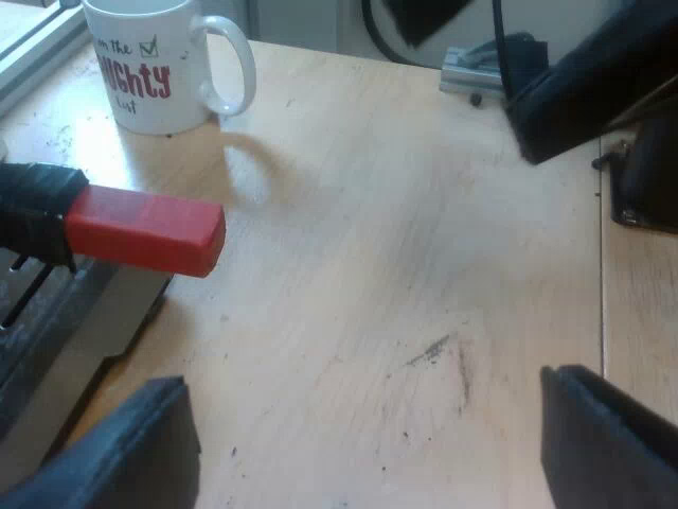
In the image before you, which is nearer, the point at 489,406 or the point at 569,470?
the point at 569,470

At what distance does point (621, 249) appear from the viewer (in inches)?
16.41

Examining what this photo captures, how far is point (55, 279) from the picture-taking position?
1.026 feet

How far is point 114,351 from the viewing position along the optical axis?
1.067 ft

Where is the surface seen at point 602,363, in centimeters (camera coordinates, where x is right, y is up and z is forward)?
(13.9, -5.1, 35.4)

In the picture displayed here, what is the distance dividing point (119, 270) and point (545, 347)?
0.763 ft

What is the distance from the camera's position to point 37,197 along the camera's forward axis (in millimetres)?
200

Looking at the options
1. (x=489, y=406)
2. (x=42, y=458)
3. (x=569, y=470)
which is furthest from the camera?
(x=489, y=406)

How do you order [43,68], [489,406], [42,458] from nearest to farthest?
[42,458] → [489,406] → [43,68]

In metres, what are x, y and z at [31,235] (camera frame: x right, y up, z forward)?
(-0.099, 0.011, 0.203)

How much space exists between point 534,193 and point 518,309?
11.2 centimetres

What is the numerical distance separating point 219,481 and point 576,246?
264 mm

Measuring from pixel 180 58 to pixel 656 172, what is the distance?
0.33 metres

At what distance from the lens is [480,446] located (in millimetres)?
317

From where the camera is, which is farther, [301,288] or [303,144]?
[303,144]

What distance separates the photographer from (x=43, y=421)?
0.928 ft

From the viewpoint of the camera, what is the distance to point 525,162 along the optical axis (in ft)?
1.57

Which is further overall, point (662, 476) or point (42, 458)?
point (42, 458)

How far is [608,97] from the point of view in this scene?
20.8 cm

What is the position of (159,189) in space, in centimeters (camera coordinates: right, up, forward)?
(-13.1, 5.7, 44.9)

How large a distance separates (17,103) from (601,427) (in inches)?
21.33

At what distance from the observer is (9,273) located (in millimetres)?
315

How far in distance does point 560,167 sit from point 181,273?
1.147ft
